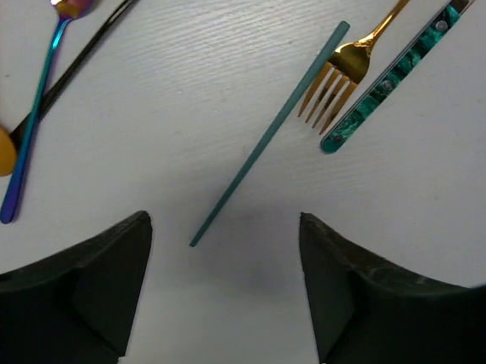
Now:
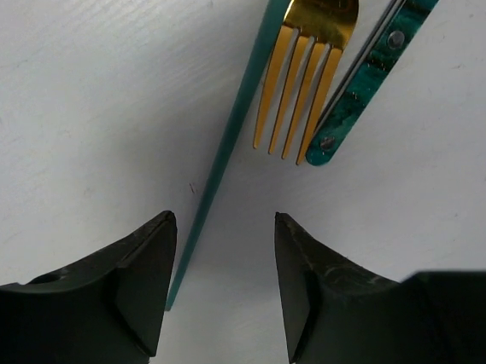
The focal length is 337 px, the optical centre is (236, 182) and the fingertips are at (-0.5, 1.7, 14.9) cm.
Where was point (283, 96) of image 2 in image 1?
[320, 97]
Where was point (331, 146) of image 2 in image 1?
[339, 141]
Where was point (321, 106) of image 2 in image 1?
[338, 112]
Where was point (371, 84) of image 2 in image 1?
[369, 107]
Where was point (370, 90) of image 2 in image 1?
[368, 110]
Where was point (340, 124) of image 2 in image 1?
[347, 127]
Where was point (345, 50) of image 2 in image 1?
[359, 85]
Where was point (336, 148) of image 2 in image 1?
[342, 143]
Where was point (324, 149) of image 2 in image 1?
[335, 142]
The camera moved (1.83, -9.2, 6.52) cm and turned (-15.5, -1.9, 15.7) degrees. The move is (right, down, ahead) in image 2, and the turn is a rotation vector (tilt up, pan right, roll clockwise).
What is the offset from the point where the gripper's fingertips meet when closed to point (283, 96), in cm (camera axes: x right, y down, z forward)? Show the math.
Match in image 1: (320, 97)
Lens distortion: small
With the camera's turn undone = (320, 97) rotated by (15.5, 1.9, -15.7) degrees = (300, -35)
Parallax in y = -35 - 96 = -131 px
Pixels from centre = -35 - 182 = -217 px
Depth = (focal length × move down - pixels from centre × move ahead) / parallax = (337 × (-9.2) - (-217) × 6.52) / (-131) = (-3100.4 - (-1414.84)) / (-131) = -1685.56 / (-131) = 12.9 cm
Right of the camera = (x - centre x) × depth / focal length = (283 - 236) × 12.9 / 337 = 1.8 cm
Down from the camera = (y - centre y) × depth / focal length = (96 - 182) × 12.9 / 337 = -3.3 cm
Offset = (right, down, depth) - fingertips = (1.8, -3.3, 12.9) - (-0.5, 1.7, 14.9) = (2.3, -5.0, -2.0) cm
Would closing now pinch that exact spot? no
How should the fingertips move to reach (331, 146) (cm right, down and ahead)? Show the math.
Match in image 1: (339, 141)
Lens distortion: small
With the camera's turn undone = (339, 141) rotated by (15.5, 1.9, -15.7) degrees = (331, 11)
Parallax in y = 11 - 146 = -135 px
Pixels from centre = 11 - 182 = -171 px
Depth = (focal length × move down - pixels from centre × move ahead) / parallax = (337 × (-9.2) - (-171) × 6.52) / (-135) = (-3100.4 - (-1114.92)) / (-135) = -1985.48 / (-135) = 14.7 cm
Right of the camera = (x - centre x) × depth / focal length = (331 - 236) × 14.7 / 337 = 4.1 cm
Down from the camera = (y - centre y) × depth / focal length = (146 - 182) × 14.7 / 337 = -1.6 cm
Offset = (right, down, depth) - fingertips = (4.1, -1.6, 14.7) - (-0.5, 1.7, 14.9) = (4.6, -3.3, -0.2) cm
Would closing now pinch that exact spot? no
